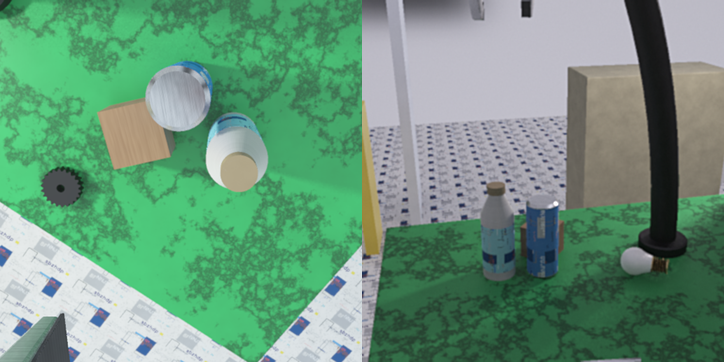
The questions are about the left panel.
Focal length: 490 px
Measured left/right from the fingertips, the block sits 9.2cm to the left.
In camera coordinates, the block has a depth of 48.2cm.
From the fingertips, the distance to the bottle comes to 26.2cm.
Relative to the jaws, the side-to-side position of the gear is 18.8cm to the left.
